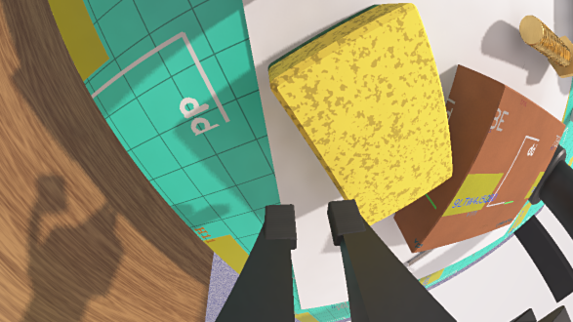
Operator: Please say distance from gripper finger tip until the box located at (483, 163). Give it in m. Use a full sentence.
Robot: From the end effector fingertips to the box located at (483, 163) it is 0.093 m.
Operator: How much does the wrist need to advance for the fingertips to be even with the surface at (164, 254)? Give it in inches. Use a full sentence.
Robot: Only counting the approach direction, the surface at (164, 254) is forward of the fingertip plane by 5.6 in.
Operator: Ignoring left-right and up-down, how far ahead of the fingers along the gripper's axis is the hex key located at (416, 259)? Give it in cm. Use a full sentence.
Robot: The axial distance from the jaws to the hex key located at (416, 259) is 3.5 cm.
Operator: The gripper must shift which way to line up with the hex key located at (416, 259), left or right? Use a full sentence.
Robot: Relative to the gripper, the hex key located at (416, 259) is on the right.
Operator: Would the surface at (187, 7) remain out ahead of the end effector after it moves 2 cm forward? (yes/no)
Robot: yes
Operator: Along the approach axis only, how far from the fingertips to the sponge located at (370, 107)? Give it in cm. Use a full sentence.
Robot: The sponge located at (370, 107) lies ahead of the gripper tips, along the gripper axis, by 0.5 cm.
